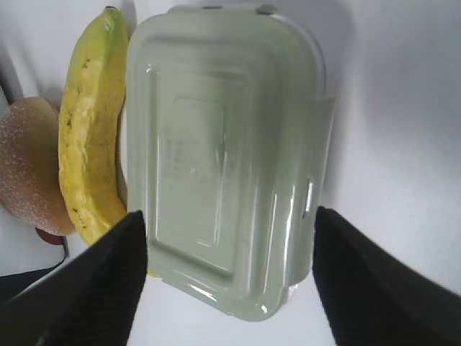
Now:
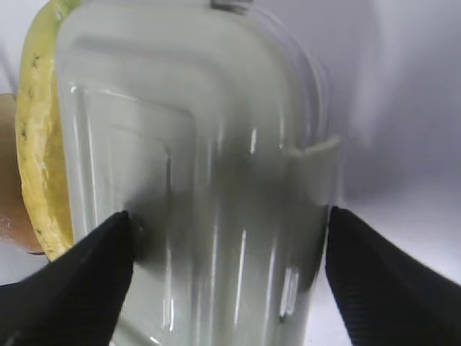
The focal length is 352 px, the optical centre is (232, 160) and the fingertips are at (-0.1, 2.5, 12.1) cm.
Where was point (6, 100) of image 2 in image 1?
[40, 102]
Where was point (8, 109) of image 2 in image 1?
[42, 108]
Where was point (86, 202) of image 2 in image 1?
[150, 159]
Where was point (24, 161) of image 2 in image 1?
[66, 147]
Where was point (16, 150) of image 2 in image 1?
[56, 140]
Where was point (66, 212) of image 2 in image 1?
[101, 192]
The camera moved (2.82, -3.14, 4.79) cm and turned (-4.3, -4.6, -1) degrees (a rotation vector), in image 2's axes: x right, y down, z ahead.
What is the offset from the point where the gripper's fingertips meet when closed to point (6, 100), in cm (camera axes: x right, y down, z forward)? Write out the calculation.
In image 1: (40, 102)
Lens distortion: small
Without the rotation = (40, 102) rotated by (4.3, 4.6, 1) degrees = (74, 74)
Disparity in x = 74 - 6 = 68 px
Pixels from centre = 74 - 232 = -158 px
Depth = (focal length * move right - pixels from centre * move ahead) / disparity = (352 * 2.82 - (-158) * 4.79) / 68 = (992.64 - (-756.82)) / 68 = 1749.46 / 68 = 25.7 cm
Right of the camera: about -16.3 cm
Down from the camera: about -4.3 cm
From the fingertips = (right, down, depth) - fingertips = (-16.3, -4.3, 25.7) - (-0.1, 2.5, 12.1) = (-16.2, -6.8, 13.6) cm
Would closing now pinch that exact spot? no
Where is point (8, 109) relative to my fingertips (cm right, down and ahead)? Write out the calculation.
In image 1: (42, 108)
Lens distortion: small
Without the rotation = (42, 108) rotated by (4.3, 4.6, 1) degrees = (76, 80)
Disparity in x = 76 - 8 = 68 px
Pixels from centre = 76 - 232 = -156 px
Depth = (focal length * move right - pixels from centre * move ahead) / disparity = (352 * 2.82 - (-156) * 4.79) / 68 = (992.64 - (-747.24)) / 68 = 1739.88 / 68 = 25.6 cm
Right of the camera: about -16.1 cm
Down from the camera: about -3.7 cm
From the fingertips = (right, down, depth) - fingertips = (-16.1, -3.7, 25.6) - (-0.1, 2.5, 12.1) = (-16.0, -6.2, 13.5) cm
Would closing now pinch that exact spot? no
